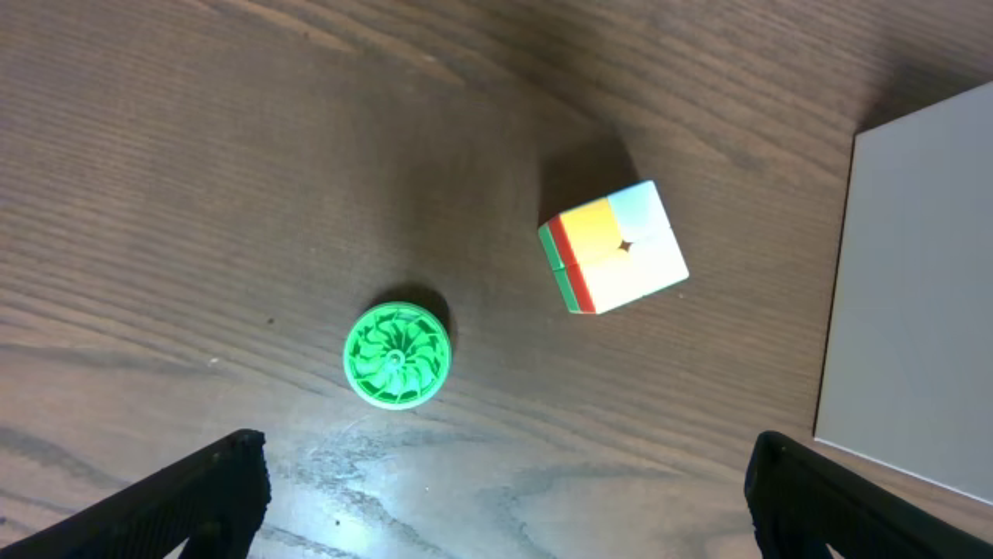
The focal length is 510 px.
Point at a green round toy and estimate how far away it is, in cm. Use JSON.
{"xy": [397, 353], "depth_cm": 24.0}
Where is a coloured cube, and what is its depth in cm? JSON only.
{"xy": [615, 247], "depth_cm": 23.1}
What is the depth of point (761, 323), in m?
0.294
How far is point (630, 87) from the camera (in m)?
0.290
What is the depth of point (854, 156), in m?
0.304
